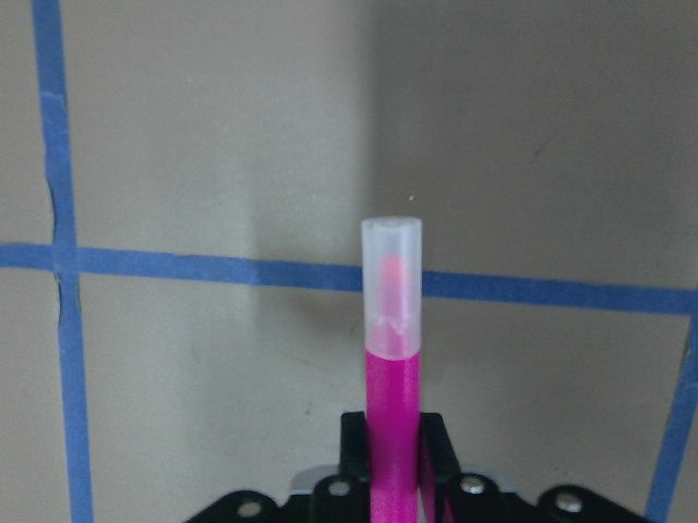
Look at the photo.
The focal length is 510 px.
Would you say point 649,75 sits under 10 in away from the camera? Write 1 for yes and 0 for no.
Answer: 1
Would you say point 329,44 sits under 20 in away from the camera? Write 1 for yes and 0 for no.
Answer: 1
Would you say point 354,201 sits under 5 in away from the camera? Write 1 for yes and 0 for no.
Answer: 0
